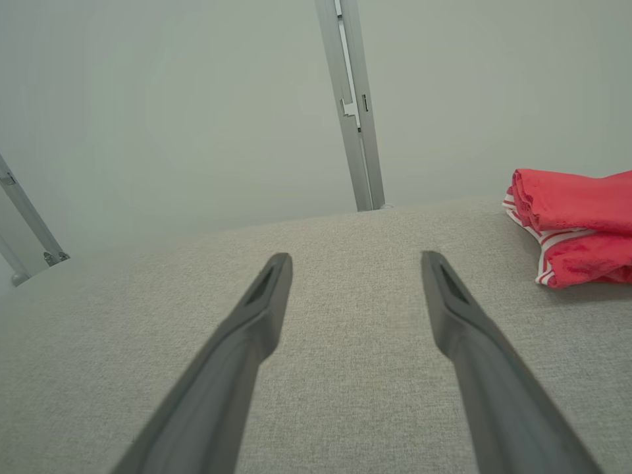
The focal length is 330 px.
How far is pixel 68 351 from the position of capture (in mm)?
349

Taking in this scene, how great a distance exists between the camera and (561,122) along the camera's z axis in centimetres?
54.7

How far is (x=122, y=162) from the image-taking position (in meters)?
0.794

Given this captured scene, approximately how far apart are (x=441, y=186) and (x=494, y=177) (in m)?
0.105

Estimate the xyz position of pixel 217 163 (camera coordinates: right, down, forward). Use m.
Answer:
(-0.220, -0.165, 0.746)

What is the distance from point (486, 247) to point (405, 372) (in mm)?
172

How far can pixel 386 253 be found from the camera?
13.94 inches

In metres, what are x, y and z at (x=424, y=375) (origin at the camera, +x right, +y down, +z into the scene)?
(0.076, 0.097, 0.221)

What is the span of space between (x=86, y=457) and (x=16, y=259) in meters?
0.936

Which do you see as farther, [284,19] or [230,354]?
[284,19]

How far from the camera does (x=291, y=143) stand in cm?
68.9

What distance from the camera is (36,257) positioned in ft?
3.150

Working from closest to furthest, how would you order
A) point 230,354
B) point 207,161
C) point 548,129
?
point 230,354 < point 548,129 < point 207,161

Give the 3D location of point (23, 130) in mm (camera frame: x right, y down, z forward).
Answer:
(-702, -255, 804)

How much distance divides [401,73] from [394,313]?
0.481 m

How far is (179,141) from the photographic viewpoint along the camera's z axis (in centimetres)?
73.5

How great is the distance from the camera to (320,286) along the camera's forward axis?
0.334 metres

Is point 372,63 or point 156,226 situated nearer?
point 372,63

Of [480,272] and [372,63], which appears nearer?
[480,272]

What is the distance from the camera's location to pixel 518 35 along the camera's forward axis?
0.501m

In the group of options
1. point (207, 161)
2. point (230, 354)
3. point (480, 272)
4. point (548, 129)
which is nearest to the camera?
point (230, 354)

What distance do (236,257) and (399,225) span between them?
0.699ft

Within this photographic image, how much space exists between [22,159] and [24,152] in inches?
1.12
